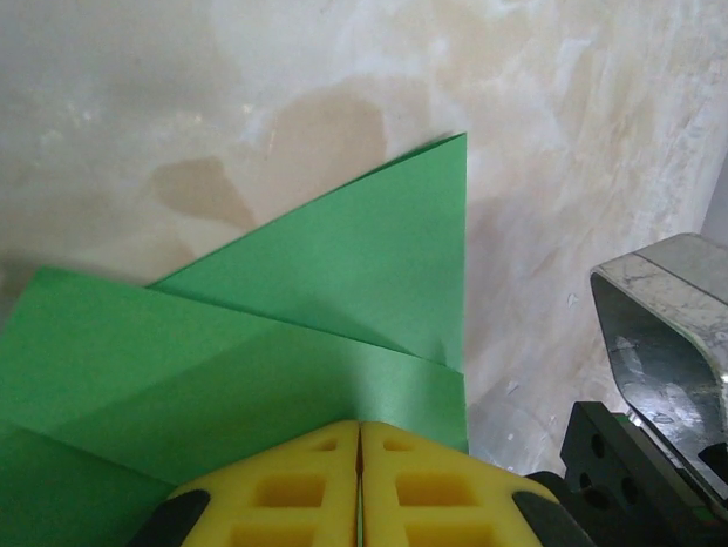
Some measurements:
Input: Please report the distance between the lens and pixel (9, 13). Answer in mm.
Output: Its depth is about 38 millimeters.
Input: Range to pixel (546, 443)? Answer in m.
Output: I'd estimate 0.239 meters.
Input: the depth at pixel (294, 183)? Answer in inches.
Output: Close to 2.6 inches.
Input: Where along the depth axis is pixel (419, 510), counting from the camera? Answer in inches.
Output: Roughly 2.4 inches from the viewpoint.
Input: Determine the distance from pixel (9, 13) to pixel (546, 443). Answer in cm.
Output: The distance is about 26.1 centimeters.
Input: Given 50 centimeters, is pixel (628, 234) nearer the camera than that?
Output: yes
